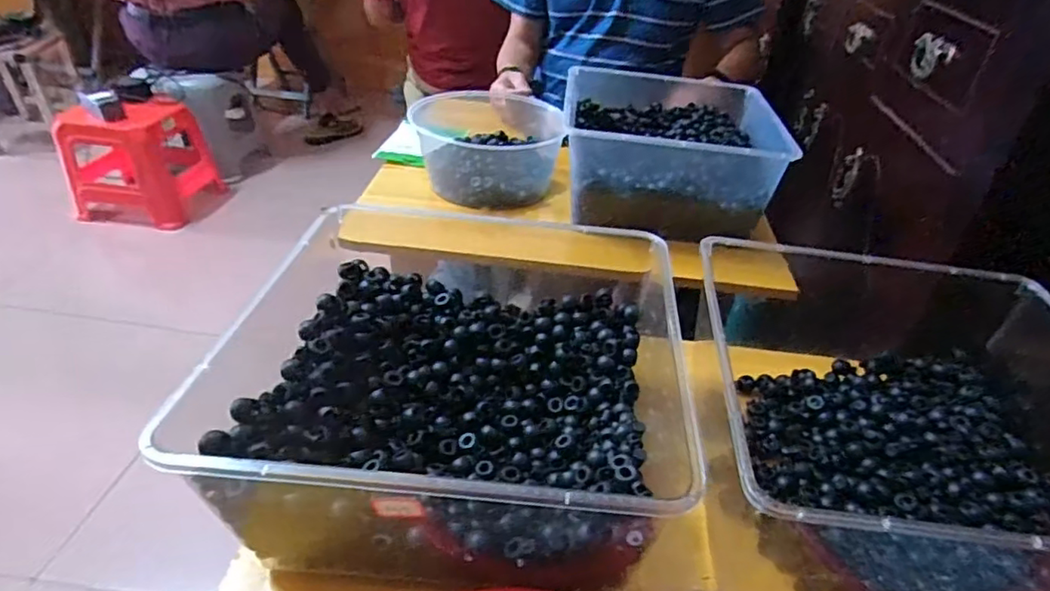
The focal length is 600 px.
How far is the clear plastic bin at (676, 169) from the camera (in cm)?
87.9
